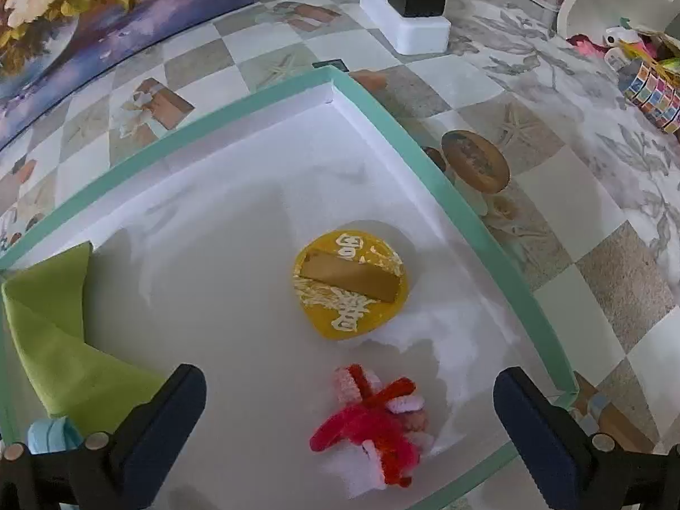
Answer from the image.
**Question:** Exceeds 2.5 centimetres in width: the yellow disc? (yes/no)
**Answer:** yes

